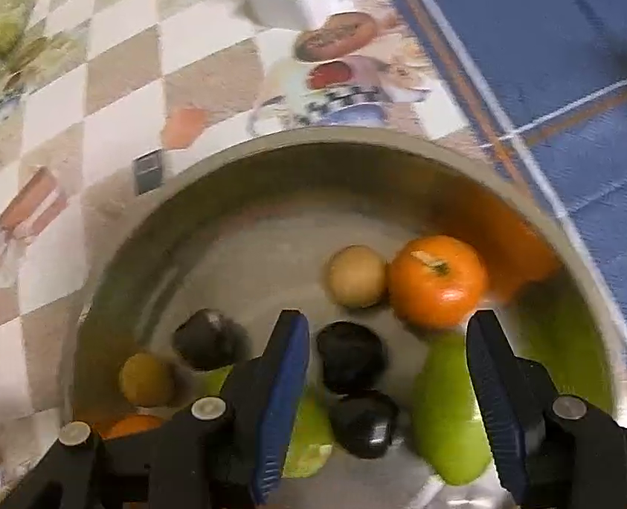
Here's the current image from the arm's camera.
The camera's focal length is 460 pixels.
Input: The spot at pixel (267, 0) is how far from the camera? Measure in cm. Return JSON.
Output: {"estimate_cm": 24.2}
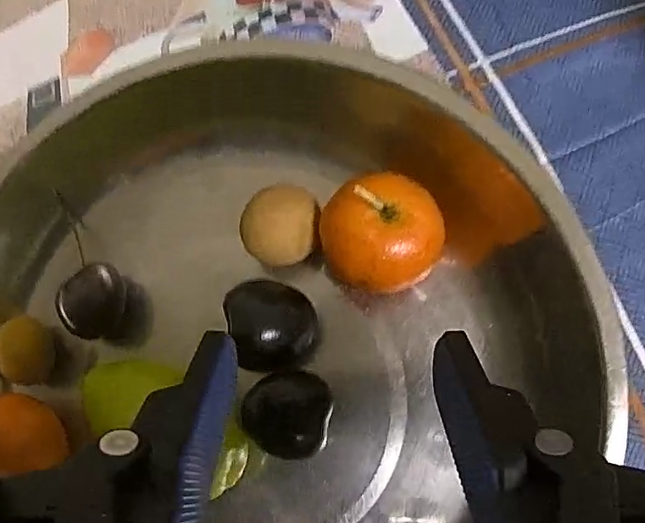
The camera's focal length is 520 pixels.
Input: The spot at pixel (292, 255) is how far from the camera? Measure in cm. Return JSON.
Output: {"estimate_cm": 16.3}
